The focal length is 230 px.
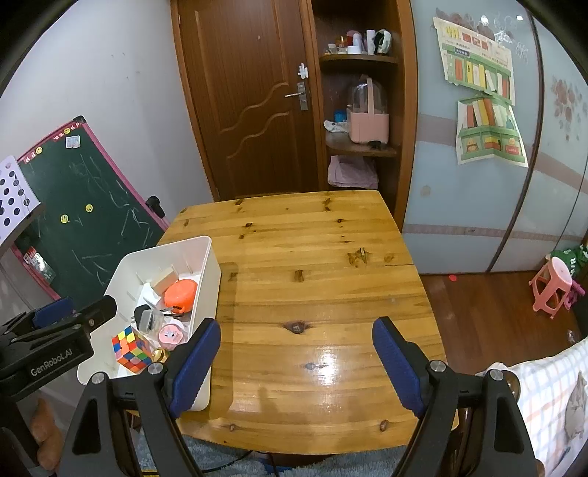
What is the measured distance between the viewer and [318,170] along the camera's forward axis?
149.9 centimetres

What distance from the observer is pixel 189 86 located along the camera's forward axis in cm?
108.1

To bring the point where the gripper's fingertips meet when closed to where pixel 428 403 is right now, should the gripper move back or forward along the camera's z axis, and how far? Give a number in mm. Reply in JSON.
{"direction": "back", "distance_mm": 73}

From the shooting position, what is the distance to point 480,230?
938mm

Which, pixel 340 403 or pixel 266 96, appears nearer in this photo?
pixel 340 403

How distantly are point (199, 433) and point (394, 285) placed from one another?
41.6 centimetres

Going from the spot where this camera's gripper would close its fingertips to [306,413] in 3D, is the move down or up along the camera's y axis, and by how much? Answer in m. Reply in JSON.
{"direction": "down", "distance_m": 0.172}

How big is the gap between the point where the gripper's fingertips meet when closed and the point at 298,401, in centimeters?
21.4

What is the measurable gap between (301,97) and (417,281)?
51.46 inches

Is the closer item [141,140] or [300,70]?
[141,140]

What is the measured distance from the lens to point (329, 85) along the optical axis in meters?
1.06

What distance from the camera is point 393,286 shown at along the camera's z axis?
396mm

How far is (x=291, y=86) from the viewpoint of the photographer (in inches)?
43.36

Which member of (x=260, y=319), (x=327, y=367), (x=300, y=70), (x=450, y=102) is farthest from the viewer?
(x=300, y=70)

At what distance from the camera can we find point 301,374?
11.85 inches

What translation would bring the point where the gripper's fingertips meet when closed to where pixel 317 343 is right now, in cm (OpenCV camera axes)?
(3.0, 9.4, 20.7)

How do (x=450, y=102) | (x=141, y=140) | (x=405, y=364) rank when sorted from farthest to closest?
(x=141, y=140)
(x=450, y=102)
(x=405, y=364)

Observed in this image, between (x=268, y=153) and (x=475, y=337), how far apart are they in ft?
5.67

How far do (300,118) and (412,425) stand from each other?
1.54 meters

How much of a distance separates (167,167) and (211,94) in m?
0.60

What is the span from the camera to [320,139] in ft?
4.37

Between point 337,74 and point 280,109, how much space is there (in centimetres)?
43.4

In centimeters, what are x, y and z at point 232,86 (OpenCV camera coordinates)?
(-42.4, -113.1, 111.0)

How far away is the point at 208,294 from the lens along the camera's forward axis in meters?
0.37

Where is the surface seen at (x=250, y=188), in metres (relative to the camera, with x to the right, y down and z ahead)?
(-0.357, -0.546, 1.663)

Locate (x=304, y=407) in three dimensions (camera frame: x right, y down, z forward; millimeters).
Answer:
(10, 203, 263)

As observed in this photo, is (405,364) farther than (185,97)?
No
